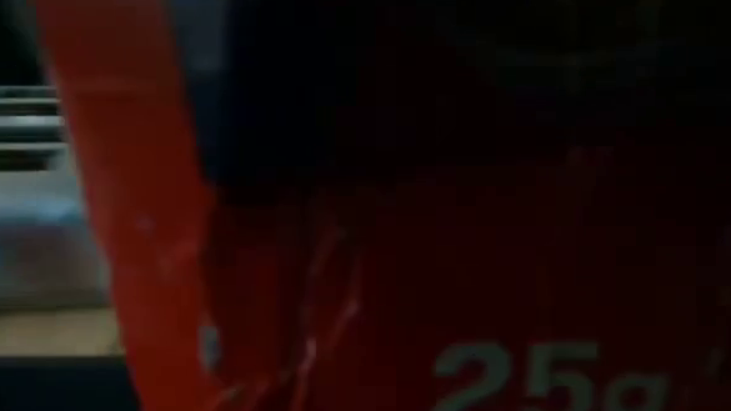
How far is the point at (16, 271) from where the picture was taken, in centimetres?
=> 46.7 cm or so.
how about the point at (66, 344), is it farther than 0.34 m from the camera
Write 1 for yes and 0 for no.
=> 1
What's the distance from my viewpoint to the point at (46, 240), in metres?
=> Estimated at 0.444 m.
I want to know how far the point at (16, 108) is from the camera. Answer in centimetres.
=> I'd say 53.5 cm.
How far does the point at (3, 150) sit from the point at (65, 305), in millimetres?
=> Looks like 195 mm.
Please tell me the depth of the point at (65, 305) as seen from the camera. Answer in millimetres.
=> I'd say 512 mm.
